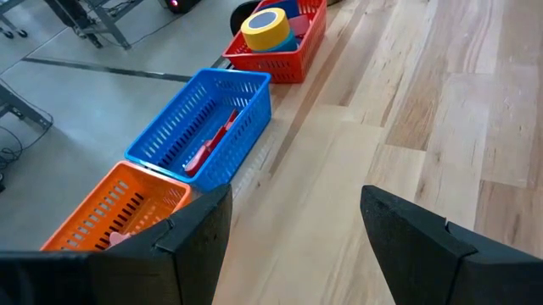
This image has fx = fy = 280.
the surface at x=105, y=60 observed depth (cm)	299.8
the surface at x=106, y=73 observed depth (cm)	278.0
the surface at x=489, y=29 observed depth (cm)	33.2
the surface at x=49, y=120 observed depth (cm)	249.1
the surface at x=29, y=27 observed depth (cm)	419.9
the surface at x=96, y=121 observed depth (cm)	224.6
